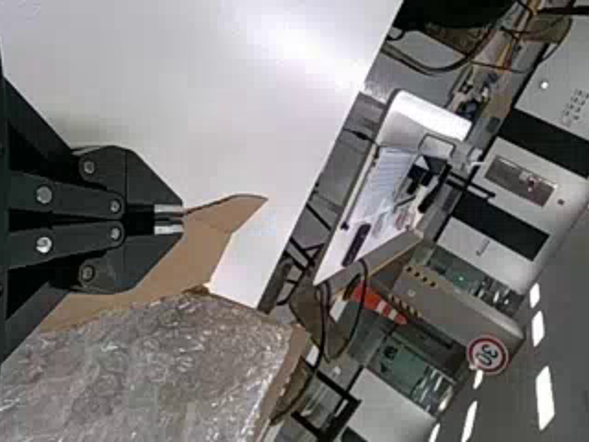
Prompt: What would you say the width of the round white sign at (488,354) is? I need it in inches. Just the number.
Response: 17.3

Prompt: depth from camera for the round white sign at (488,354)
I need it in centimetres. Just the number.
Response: 464.3

